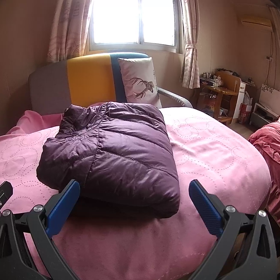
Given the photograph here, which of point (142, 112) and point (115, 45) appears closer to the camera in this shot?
point (142, 112)

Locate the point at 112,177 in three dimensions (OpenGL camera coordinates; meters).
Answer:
(-0.034, -0.048, -0.162)

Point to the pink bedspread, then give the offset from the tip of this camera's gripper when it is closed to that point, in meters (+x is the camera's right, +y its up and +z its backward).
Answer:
[209,146], offset (0.232, 0.019, -0.266)

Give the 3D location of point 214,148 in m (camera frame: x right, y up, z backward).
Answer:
(0.241, -0.026, -0.385)

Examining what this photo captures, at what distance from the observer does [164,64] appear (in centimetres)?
146.9

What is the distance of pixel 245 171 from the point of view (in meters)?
0.286

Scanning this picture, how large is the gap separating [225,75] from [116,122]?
7.439 ft

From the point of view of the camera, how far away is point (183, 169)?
0.313 meters

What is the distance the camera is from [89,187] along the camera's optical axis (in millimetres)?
152

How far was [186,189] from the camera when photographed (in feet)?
0.849

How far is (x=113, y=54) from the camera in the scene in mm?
1011

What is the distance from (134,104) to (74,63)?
0.919m

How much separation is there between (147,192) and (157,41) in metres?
1.807

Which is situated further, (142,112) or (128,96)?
(128,96)

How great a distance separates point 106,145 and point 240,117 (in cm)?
251.2

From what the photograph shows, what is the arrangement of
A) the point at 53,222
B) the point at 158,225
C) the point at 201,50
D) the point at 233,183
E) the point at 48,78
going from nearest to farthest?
the point at 53,222, the point at 158,225, the point at 233,183, the point at 48,78, the point at 201,50

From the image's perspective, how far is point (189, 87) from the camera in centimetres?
153.8

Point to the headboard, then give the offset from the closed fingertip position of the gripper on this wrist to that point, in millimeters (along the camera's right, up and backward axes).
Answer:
(88,80), offset (-414, 544, -847)

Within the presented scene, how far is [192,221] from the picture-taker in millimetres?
197
